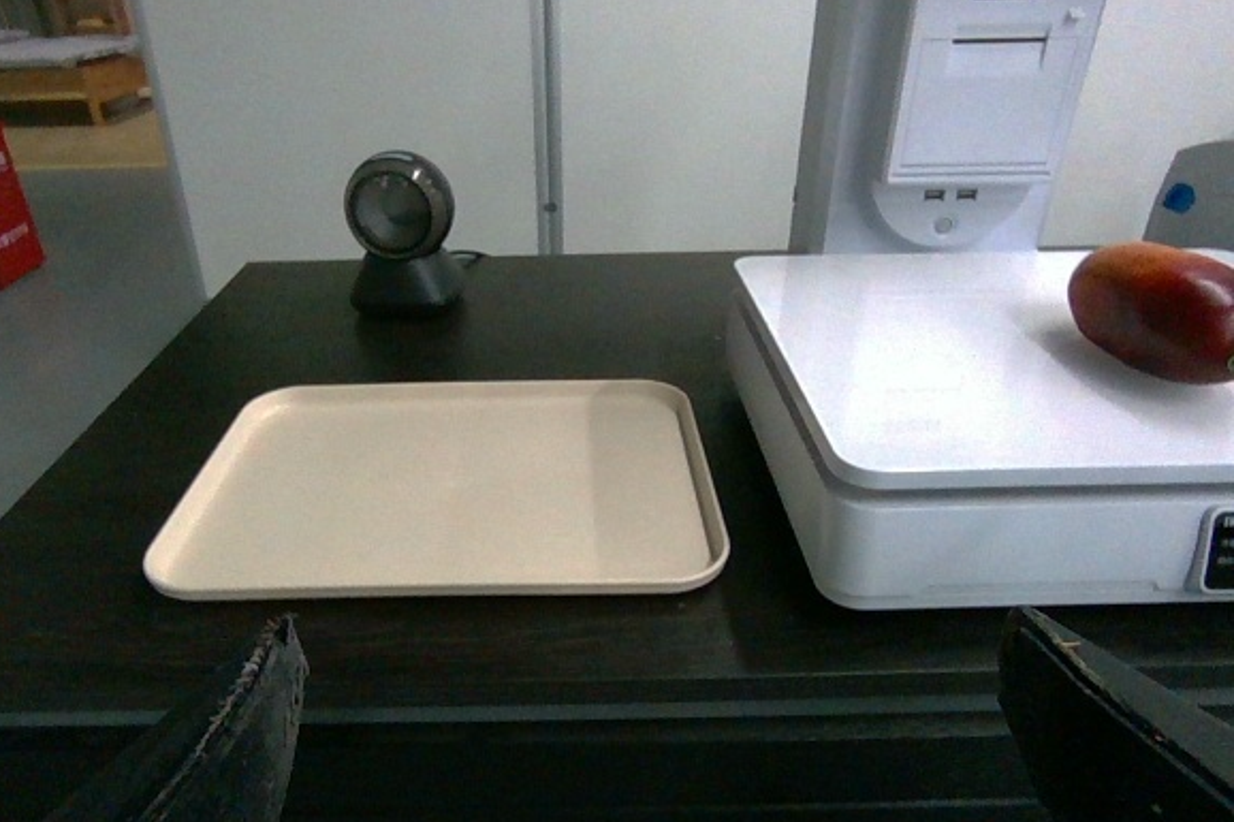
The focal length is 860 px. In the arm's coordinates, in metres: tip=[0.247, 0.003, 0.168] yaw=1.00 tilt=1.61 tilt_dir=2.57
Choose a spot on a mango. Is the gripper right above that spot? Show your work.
Mango: at (1158, 310)
Where the gripper would land: below the picture
Gap right in the picture ≈ 0.269 m
Gap up in the picture ≈ 0.306 m
Picture right, in the arm's axes = (cos(yaw), sin(yaw)) = (cos(1.00), sin(1.00)) = (0.540, 0.841)
Picture up, in the arm's axes = (-sin(yaw), cos(yaw)) = (-0.841, 0.540)
Move = gap right · picture right + gap up · picture up = 0.269 · (0.540, 0.841) + 0.306 · (-0.841, 0.540) = (-0.112, 0.391) m
New position = tip + move = (0.247, 0.003) + (-0.112, 0.391) = (0.135, 0.394) m
Distance to move = √((-0.112)² + 0.391²) = 0.407 m
Lined up (within 0.02 m)? 0.407 ≥ 0.02, so no
